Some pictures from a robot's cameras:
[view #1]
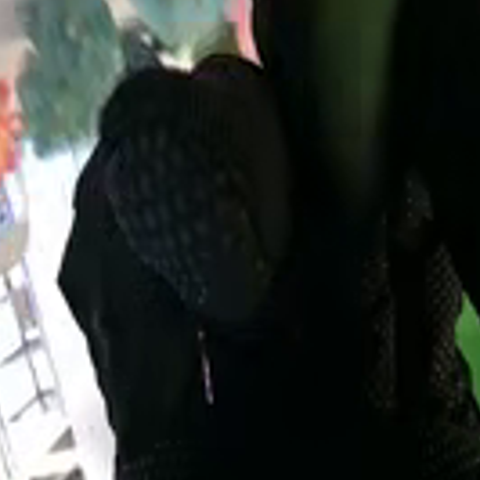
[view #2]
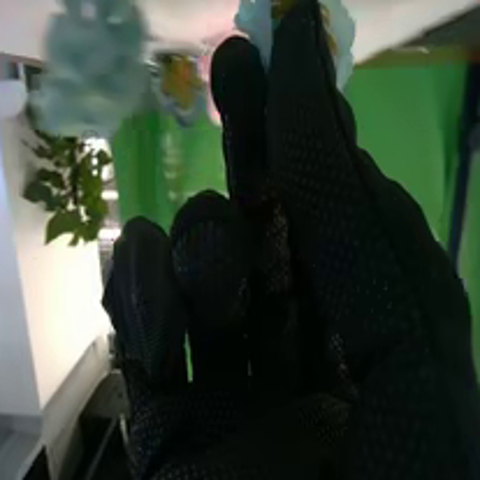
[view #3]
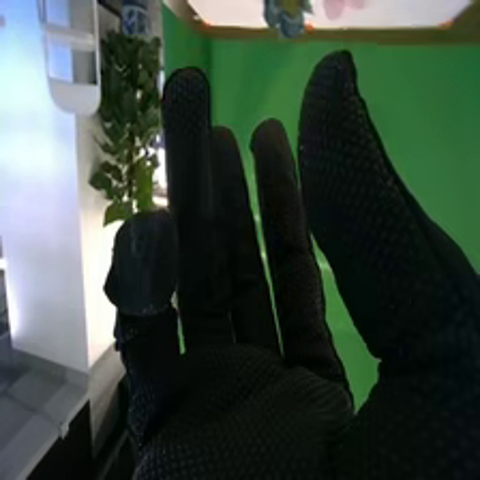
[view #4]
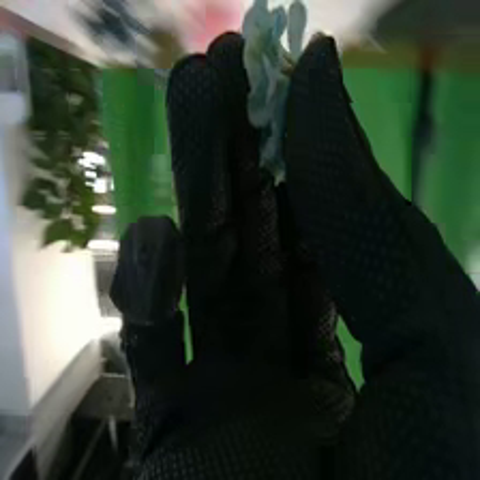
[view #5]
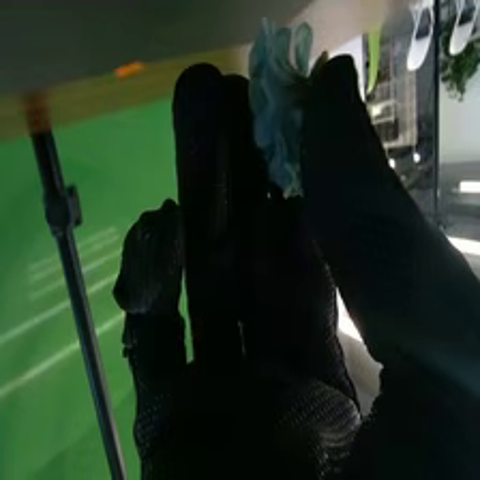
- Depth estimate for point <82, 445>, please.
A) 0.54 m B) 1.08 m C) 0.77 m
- B)
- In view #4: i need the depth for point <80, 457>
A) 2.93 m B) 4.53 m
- A)
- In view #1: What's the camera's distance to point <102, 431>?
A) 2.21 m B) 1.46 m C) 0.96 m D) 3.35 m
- D)
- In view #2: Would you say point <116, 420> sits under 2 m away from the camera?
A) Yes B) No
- B)
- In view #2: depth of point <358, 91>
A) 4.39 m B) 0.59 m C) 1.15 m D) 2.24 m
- C)
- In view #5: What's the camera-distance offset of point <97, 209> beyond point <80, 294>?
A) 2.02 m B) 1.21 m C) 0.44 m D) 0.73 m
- D)
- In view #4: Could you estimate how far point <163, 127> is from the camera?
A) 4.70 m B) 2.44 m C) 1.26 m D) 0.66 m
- C)
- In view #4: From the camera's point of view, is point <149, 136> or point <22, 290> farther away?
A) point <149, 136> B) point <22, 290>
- B)
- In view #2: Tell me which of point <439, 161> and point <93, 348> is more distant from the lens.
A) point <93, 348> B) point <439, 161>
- A)
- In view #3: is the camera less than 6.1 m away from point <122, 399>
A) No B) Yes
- B)
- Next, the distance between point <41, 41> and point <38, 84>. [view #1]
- 0.01 m
